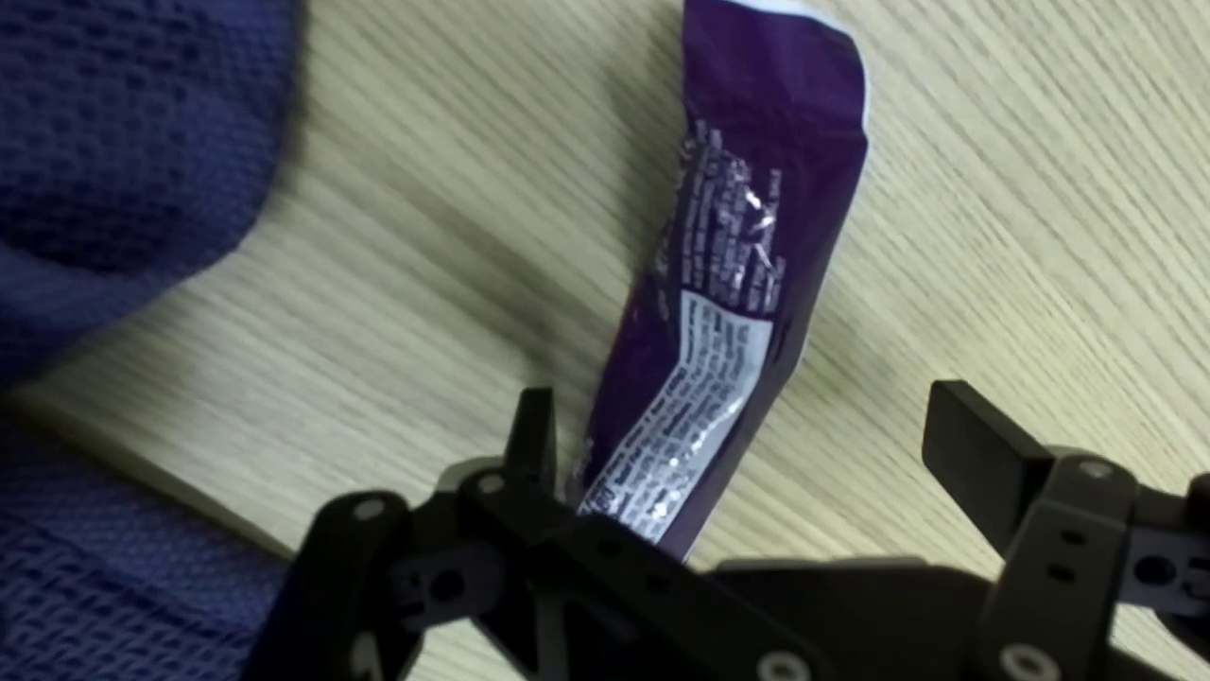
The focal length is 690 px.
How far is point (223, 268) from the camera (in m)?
0.14
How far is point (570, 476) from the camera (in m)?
0.17
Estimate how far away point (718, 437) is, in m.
0.14
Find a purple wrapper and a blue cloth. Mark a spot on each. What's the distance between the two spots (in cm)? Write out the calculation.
Purple wrapper: at (728, 274), depth ~ 13.2 cm
Blue cloth: at (132, 132), depth ~ 12.4 cm
Offset across the image ~ 11.1 cm
Depth offset = 13.2 - 12.4 = 0.8 cm
Distance = sqrt(offset across the image**2 + depth offset**2) = sqrt(11.1**2 + 0.8**2) = 11.1 cm
